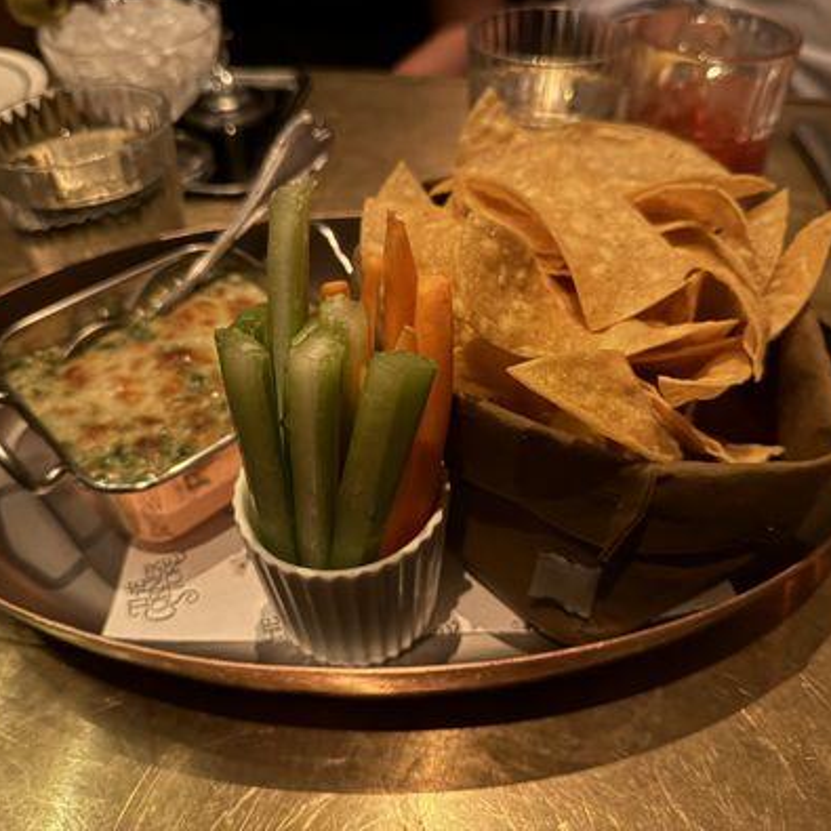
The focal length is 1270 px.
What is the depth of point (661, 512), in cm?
37.6
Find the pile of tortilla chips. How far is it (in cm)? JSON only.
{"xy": [606, 274], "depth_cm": 43.5}
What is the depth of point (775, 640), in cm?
43.2
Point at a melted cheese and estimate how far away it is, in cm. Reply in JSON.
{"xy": [137, 388], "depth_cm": 49.7}
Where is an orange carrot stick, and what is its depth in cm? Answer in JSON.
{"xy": [432, 419], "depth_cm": 38.5}
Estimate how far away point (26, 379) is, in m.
0.496
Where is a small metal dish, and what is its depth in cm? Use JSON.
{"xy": [133, 497], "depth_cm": 45.1}
